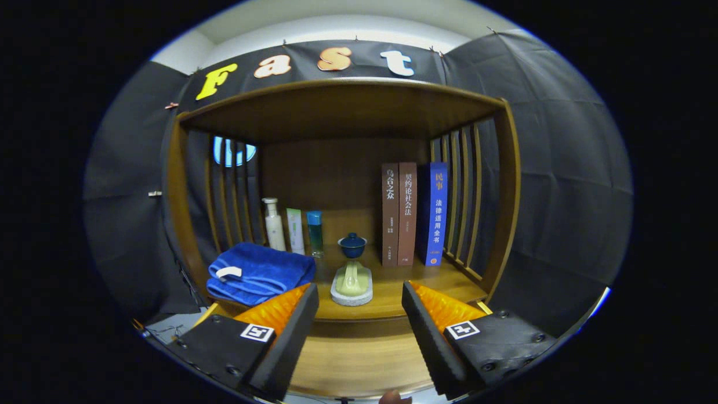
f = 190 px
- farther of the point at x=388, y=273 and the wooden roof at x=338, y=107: the point at x=388, y=273
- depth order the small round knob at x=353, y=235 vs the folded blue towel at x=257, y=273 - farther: the small round knob
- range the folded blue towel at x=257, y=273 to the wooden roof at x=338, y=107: 35 centimetres
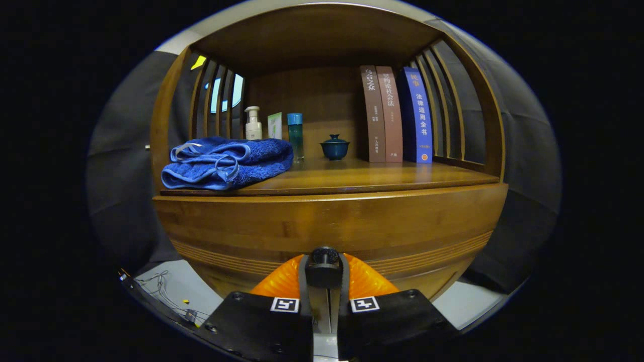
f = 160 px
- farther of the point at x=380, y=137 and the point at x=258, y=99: the point at x=258, y=99
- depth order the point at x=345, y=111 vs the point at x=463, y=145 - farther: the point at x=345, y=111
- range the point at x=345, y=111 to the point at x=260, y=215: 44 centimetres
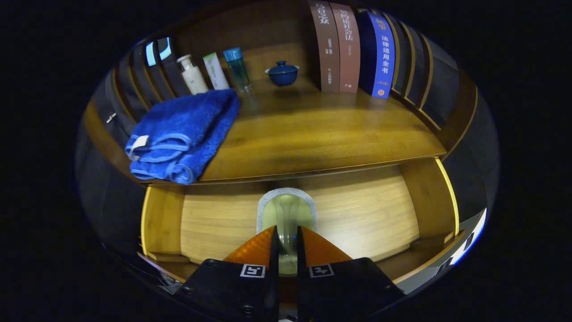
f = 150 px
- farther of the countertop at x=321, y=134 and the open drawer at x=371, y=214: the open drawer
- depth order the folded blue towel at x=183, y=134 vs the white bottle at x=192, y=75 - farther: the white bottle
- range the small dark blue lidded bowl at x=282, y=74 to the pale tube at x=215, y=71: 15 centimetres
